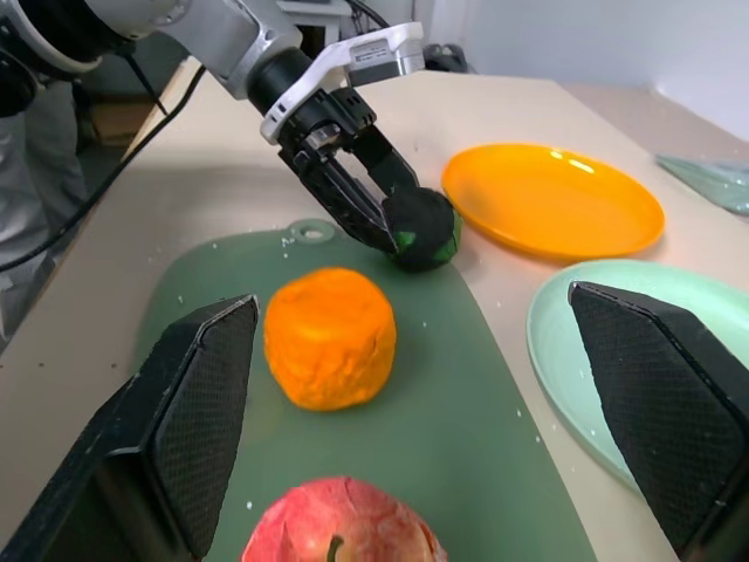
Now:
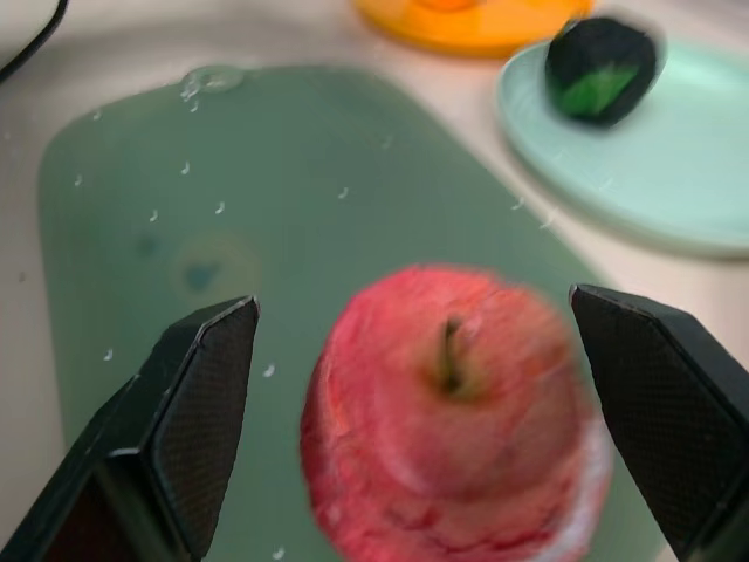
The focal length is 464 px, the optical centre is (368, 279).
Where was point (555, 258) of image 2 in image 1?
[539, 476]
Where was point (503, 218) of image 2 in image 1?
[504, 422]
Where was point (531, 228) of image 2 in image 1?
[527, 440]
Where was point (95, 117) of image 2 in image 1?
[213, 246]
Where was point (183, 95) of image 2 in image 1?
[283, 240]
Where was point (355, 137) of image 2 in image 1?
[402, 310]
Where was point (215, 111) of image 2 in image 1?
[300, 261]
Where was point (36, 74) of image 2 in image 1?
[188, 202]
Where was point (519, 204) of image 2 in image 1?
[524, 411]
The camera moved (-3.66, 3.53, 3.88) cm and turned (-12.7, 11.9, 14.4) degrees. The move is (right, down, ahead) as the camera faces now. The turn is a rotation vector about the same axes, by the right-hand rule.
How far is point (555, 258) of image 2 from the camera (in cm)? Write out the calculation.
In image 1: (539, 476)
Lens distortion: small
Without the rotation = (539, 476) rotated by (12.7, -11.9, -14.4) degrees = (456, 325)
Disparity in x = 456 − 555 = -99 px
Pixels from centre = 456 − 368 = 88 px
Depth = (focal length × move right − pixels from centre × move ahead) ÷ disparity = (464 × (-3.66) − 88 × 3.88) ÷ (-99) = (-1698.24 − 341.44) ÷ (-99) = -2039.68 ÷ (-99) = 20.6 cm
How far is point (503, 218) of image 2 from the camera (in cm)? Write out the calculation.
In image 1: (504, 422)
Lens distortion: small
Without the rotation = (504, 422) rotated by (12.7, -11.9, -14.4) degrees = (418, 289)
Disparity in x = 418 − 503 = -85 px
Pixels from centre = 418 − 368 = 50 px
Depth = (focal length × move right − pixels from centre × move ahead) ÷ disparity = (464 × (-3.66) − 50 × 3.88) ÷ (-85) = (-1698.24 − 194) ÷ (-85) = -1892.24 ÷ (-85) = 22.3 cm
